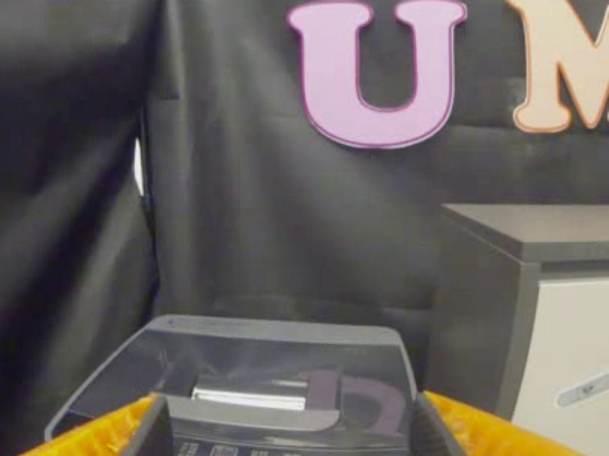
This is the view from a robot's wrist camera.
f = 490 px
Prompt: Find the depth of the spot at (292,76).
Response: approximately 0.782 metres

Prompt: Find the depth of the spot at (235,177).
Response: approximately 0.811 metres

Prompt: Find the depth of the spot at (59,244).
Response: approximately 0.602 metres

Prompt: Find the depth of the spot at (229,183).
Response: approximately 0.813 metres

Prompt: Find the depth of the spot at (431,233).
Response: approximately 0.799 metres

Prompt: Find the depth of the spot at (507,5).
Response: approximately 0.686 metres

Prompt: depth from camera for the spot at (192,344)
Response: approximately 0.645 metres

